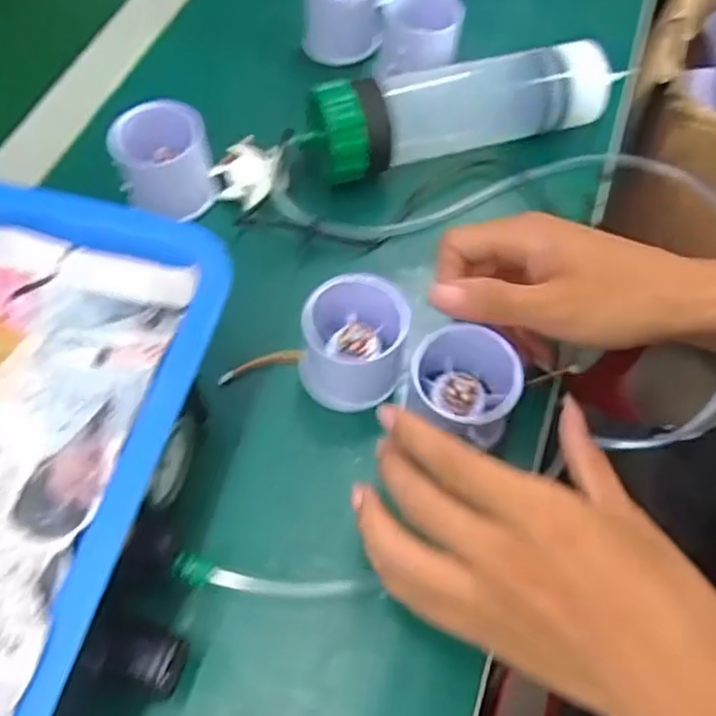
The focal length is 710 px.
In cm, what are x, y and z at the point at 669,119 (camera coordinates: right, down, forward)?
(23.9, -18.3, 53.9)

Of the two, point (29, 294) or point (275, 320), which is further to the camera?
point (275, 320)

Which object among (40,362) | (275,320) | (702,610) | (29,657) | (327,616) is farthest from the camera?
(275,320)

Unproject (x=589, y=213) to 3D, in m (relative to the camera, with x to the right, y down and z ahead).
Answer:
(0.151, -0.094, 0.459)

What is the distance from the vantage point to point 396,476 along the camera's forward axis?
1.015 feet

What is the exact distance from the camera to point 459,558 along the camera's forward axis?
28.2cm

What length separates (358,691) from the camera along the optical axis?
0.319m

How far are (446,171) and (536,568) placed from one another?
0.914 feet

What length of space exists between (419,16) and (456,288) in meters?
0.236

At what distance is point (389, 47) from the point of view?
1.556 feet

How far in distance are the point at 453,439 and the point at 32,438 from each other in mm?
170

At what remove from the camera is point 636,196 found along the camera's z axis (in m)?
0.564

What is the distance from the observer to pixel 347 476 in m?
0.377

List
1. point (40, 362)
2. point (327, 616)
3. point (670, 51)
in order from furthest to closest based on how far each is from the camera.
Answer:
1. point (670, 51)
2. point (327, 616)
3. point (40, 362)

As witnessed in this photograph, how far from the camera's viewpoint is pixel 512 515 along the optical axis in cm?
27.4

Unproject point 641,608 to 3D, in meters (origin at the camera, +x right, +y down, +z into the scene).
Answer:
(0.102, 0.090, 0.257)

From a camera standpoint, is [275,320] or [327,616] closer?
[327,616]

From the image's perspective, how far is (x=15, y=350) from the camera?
11.74 inches

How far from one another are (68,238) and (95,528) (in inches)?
5.54

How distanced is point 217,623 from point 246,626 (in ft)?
0.045

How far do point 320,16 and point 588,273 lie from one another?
1.085 ft

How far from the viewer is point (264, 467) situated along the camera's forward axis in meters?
0.374
